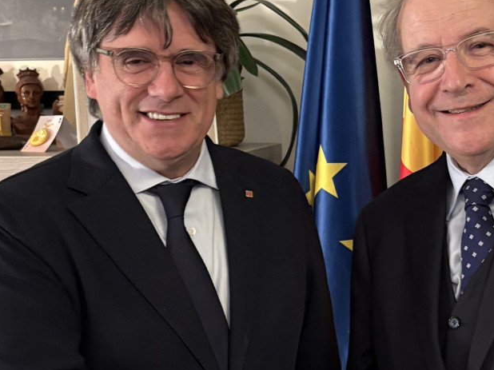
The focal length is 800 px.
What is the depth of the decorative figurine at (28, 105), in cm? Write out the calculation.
Endpoints: (32, 69), (24, 135)
Physical size: about 21.4 cm
Apparent size = sqrt((32 - 24)^2 + (135 - 69)^2) = 66 px
Depth = focal length * physical size / apparent size = 800 * 21.4 / 66 = 259.4 cm
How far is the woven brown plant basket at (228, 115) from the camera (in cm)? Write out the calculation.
Endpoints: (232, 93), (235, 147)
Physical size: about 16.1 cm
Apparent size = sqrt((235 - 232)^2 + (147 - 93)^2) = 54 px
Depth = focal length * physical size / apparent size = 800 * 16.1 / 54 = 238.5 cm
